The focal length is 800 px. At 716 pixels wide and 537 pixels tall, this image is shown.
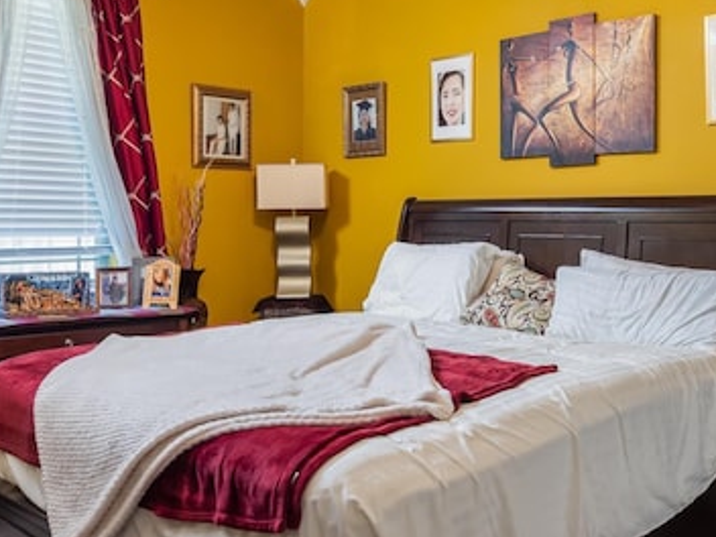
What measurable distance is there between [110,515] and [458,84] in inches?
121

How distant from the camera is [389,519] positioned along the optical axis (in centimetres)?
152

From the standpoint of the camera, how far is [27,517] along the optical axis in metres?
2.37

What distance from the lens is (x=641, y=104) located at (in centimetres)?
350

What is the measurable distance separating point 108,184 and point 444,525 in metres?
3.26

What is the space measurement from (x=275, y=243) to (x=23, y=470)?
2757mm

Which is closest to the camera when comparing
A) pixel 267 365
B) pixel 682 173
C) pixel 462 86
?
pixel 267 365

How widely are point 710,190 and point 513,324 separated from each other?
103 cm

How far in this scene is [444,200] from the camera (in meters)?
4.38

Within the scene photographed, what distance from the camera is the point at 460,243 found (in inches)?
161

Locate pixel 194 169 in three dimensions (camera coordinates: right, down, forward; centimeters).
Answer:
(-92, -57, 478)

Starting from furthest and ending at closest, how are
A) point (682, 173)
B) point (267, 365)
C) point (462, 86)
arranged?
point (462, 86), point (682, 173), point (267, 365)

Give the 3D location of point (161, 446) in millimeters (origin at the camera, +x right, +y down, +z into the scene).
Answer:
(-431, 398, 1862)

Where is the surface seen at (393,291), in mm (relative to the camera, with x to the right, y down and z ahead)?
(181, 116, 3953)

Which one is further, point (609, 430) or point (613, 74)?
point (613, 74)

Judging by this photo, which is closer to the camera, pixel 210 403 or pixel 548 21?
pixel 210 403

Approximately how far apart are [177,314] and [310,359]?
1.87 metres

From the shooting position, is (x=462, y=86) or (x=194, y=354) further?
(x=462, y=86)

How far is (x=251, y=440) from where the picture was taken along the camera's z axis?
178 cm

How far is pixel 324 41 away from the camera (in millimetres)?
5127

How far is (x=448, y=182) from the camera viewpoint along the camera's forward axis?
4423 mm

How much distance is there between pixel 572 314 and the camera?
10.4 ft

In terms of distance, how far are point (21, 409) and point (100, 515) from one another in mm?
629
